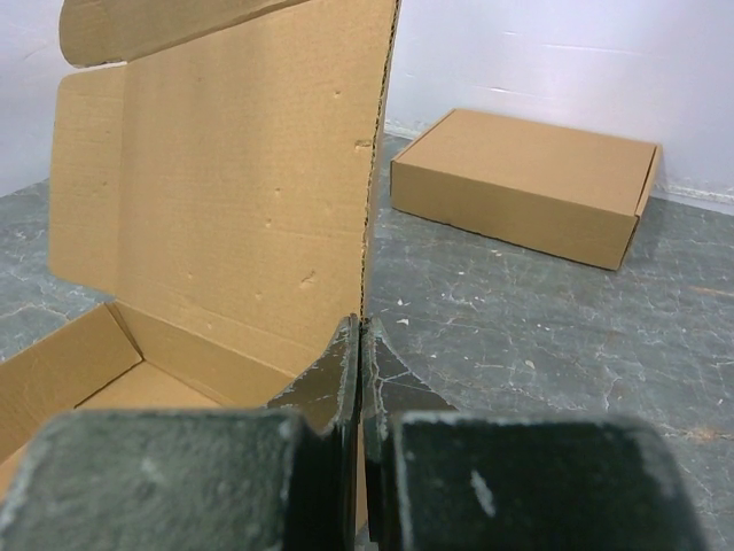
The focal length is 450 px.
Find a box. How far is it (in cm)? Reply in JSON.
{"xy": [562, 192], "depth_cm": 44.2}
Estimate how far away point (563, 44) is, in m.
0.525
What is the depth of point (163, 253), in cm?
27.4
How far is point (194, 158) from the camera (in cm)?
24.2
